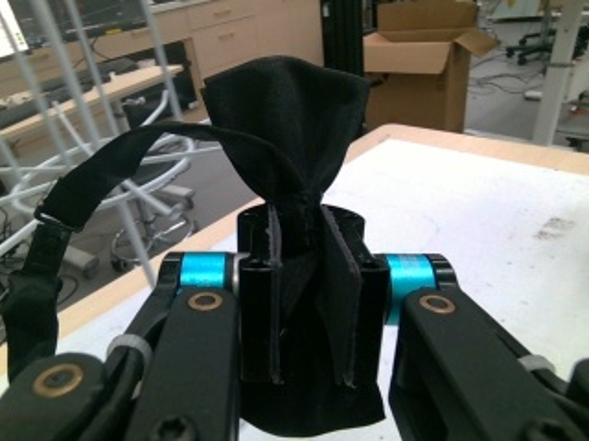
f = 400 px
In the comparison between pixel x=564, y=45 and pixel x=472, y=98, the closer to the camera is pixel x=564, y=45.
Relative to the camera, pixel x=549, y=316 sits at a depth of 0.36 m.
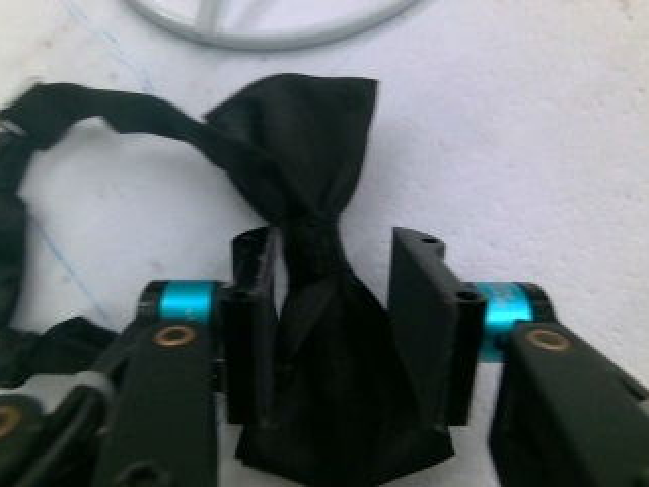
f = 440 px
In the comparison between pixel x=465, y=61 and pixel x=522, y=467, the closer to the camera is pixel x=522, y=467.
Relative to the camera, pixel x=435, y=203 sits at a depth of 0.12 m.
